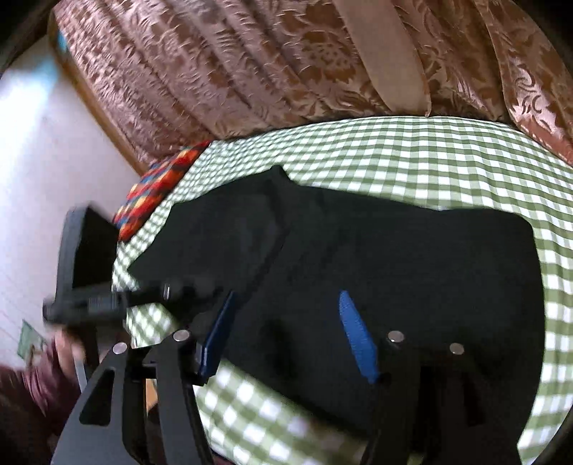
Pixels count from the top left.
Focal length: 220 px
**Question:** How much greater is the camera distance to the green checked cloth at 412,157 than to the spot at 241,391 (centimetres)? A rough figure will do. Number only.
**Answer:** 10

**Question:** Quick one: depth of the dark pants at 394,250 (centimetres)? A rough figure will do. Number only.
**Answer:** 17

**Question:** How far is the green checked cloth at 412,157 away from the spot at 453,316 (centimetres)? A rough figure will do. Number only.
**Answer:** 22

**Question:** Does the spot at 345,363 appear closer to the camera than the spot at 247,95 in this picture?
**Answer:** yes

**Question:** Is it the case that the spot at 167,93 lies farther from the camera than the spot at 453,316?
**Answer:** yes

**Question:** Report the depth value at the spot at 304,176. In centimetres, please. A rough figure will do. Number only.
**Answer:** 32

**Question:** Please give distance of the spot at 241,391 from the dark pants at 394,250. In centimetres, please. A rough figure will do. Number only.
**Answer:** 17

